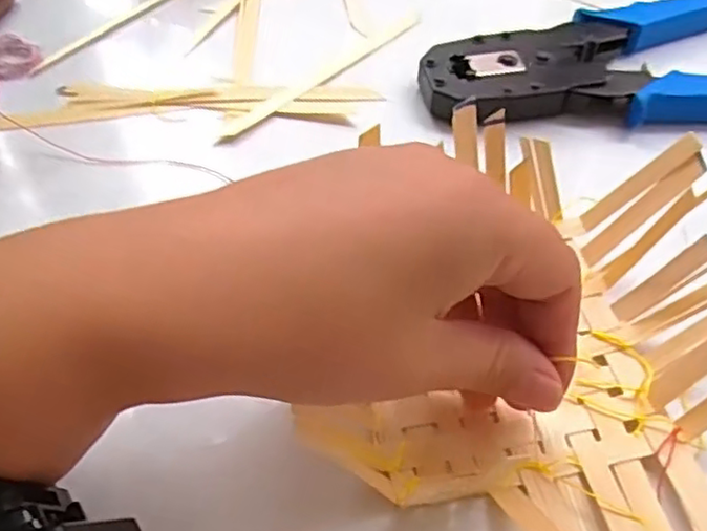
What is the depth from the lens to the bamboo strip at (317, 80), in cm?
35.5
